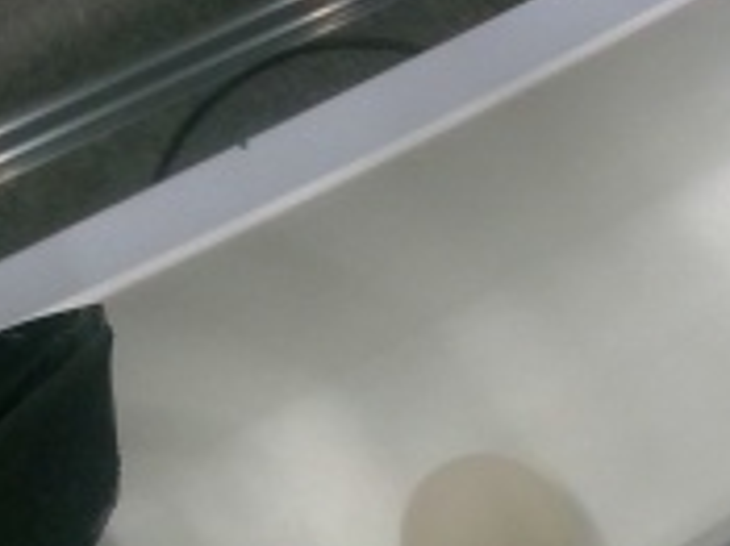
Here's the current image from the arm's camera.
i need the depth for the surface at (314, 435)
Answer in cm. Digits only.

24.9

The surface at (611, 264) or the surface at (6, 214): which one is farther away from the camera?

surface at (6, 214)

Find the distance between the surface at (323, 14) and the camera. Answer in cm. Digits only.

119.8

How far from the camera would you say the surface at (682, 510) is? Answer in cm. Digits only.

22.9

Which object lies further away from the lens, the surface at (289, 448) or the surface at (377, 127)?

surface at (377, 127)

